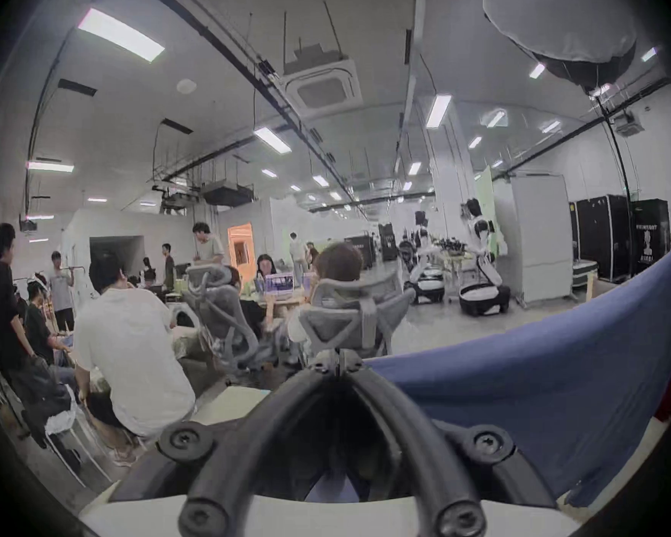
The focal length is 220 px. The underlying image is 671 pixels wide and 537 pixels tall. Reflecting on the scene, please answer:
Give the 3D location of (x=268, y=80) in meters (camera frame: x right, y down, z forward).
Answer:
(-1.059, -2.935, 2.441)

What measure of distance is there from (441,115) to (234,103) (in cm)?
458.5

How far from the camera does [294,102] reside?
2423 mm

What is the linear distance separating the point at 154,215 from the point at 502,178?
11.143 metres

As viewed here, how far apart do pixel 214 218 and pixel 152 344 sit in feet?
24.226

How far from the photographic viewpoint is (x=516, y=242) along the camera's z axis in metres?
2.334

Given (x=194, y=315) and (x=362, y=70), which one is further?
(x=362, y=70)

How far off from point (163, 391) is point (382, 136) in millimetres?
7655

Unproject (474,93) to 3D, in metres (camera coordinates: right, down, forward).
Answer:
(3.838, -4.755, 3.811)

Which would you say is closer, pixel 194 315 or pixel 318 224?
pixel 194 315

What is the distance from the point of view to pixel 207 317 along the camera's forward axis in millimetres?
1305

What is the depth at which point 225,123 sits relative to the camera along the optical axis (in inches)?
173.47

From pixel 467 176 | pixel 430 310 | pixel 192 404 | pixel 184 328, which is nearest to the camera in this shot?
pixel 192 404

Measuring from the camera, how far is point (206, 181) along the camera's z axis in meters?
6.148

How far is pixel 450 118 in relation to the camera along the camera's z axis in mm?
4449

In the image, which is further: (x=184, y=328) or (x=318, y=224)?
(x=318, y=224)

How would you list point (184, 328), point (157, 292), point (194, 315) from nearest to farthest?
1. point (184, 328)
2. point (194, 315)
3. point (157, 292)

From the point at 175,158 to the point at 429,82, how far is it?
7.754 metres

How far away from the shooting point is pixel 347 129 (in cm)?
587.9

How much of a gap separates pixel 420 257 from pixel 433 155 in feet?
11.055

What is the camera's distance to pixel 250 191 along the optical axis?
21.497 ft

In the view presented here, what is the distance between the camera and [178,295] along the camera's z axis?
7.063 ft

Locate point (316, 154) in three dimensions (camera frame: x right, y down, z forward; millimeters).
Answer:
(-493, -3032, 5250)
